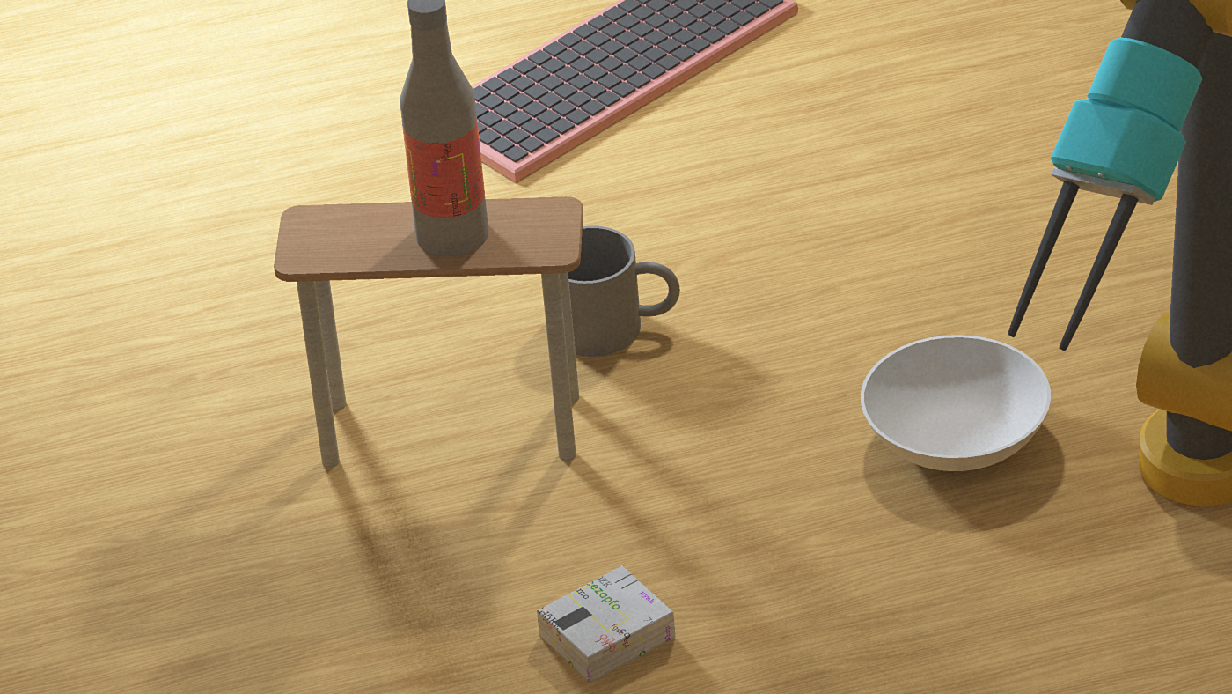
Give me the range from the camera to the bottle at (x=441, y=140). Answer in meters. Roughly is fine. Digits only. 3.5
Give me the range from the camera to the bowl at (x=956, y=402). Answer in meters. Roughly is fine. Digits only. 3.7
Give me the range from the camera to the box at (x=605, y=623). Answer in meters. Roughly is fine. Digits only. 3.5
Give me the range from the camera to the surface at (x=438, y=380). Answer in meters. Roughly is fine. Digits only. 3.8
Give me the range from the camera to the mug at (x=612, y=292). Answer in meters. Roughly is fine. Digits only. 3.8
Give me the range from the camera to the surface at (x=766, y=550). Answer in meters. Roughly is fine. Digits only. 3.6
